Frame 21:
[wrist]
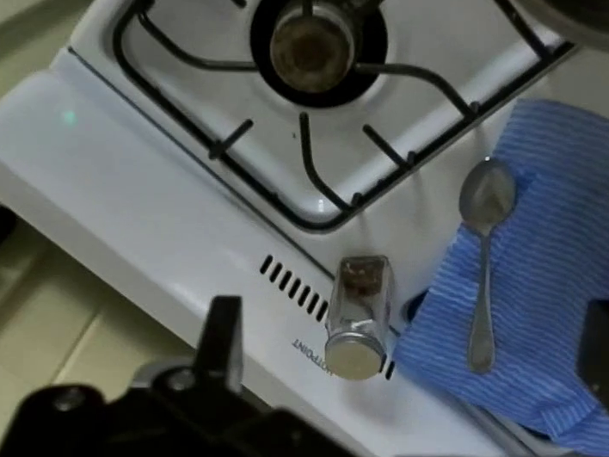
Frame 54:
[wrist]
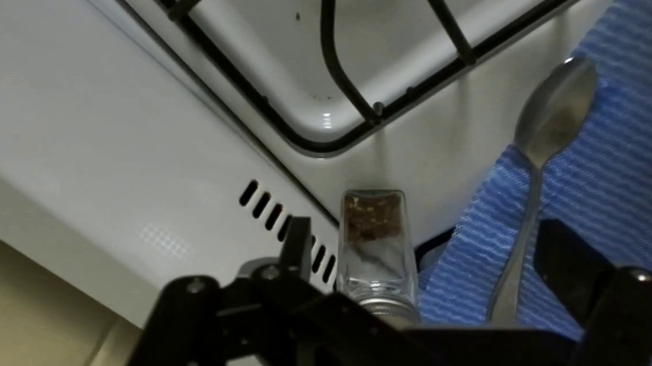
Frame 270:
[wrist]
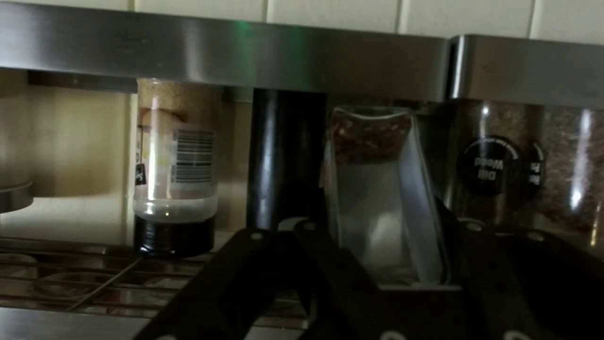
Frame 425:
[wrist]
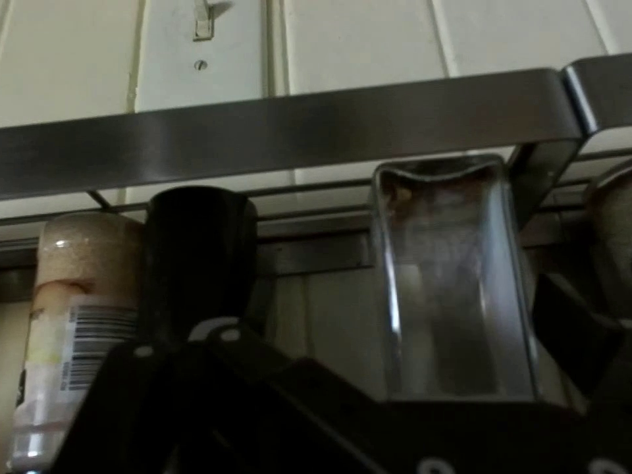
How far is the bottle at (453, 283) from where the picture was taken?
151 millimeters

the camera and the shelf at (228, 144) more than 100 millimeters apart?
yes

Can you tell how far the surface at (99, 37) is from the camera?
274 millimeters

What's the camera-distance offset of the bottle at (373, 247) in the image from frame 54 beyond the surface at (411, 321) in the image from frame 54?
36 millimeters

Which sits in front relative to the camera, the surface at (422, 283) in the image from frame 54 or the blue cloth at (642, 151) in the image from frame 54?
the blue cloth at (642, 151) in the image from frame 54

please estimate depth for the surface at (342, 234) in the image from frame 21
527 millimeters

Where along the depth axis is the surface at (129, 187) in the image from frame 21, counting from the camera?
470 millimeters

